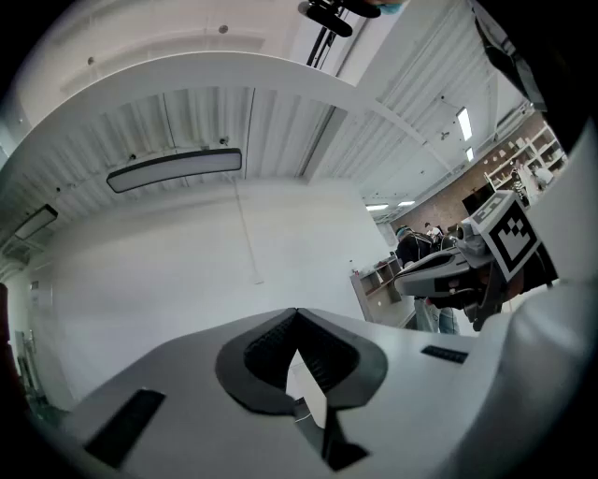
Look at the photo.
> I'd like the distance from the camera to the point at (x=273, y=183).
176.0 cm.
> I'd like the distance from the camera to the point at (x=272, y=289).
126.2 cm.
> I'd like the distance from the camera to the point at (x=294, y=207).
170.8 cm.
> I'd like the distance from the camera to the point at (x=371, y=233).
197.4 cm.
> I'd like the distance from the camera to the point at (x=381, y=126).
146.1 cm.
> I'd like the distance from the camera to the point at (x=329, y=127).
134.3 cm.
